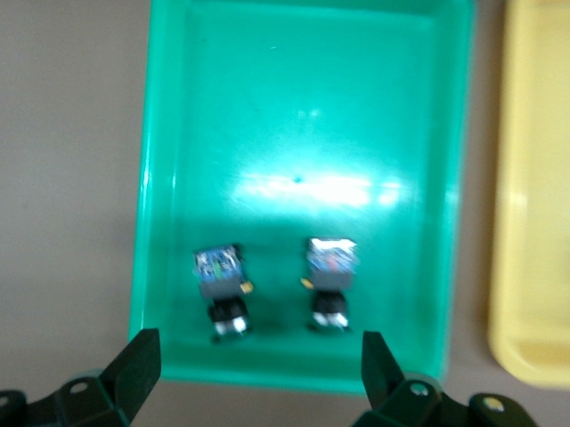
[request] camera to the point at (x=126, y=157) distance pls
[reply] Approximately 0.295 meters.
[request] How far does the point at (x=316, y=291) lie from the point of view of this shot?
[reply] Approximately 0.275 meters.
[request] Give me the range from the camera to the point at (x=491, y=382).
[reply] Approximately 0.295 meters.
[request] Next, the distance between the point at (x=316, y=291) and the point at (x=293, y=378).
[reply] Approximately 0.073 meters.
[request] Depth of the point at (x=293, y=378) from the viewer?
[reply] Approximately 0.275 meters.
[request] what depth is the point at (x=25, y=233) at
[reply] Approximately 0.297 meters.
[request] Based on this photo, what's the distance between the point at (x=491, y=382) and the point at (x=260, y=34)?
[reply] Approximately 0.358 meters.
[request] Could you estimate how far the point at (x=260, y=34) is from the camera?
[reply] Approximately 0.290 meters.
